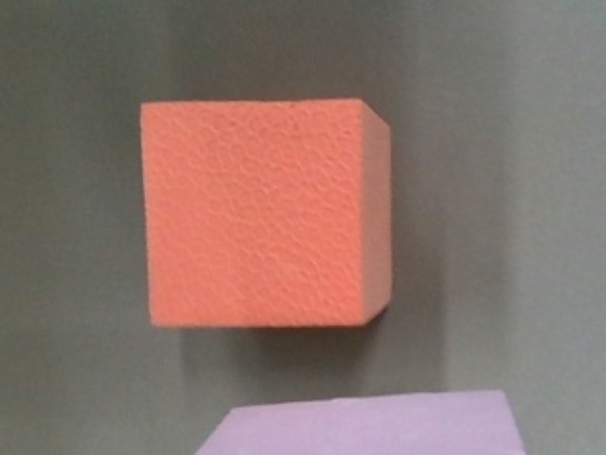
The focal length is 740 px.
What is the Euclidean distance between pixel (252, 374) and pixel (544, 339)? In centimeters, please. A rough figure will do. ~10 cm
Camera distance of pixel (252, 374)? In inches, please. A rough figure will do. I'd estimate 10 in.
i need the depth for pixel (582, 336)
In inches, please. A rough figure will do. The camera is 9 in from pixel (582, 336).
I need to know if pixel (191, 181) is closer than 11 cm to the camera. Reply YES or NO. NO
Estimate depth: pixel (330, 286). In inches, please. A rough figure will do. Depth: 8 in.
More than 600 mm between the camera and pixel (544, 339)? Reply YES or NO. NO
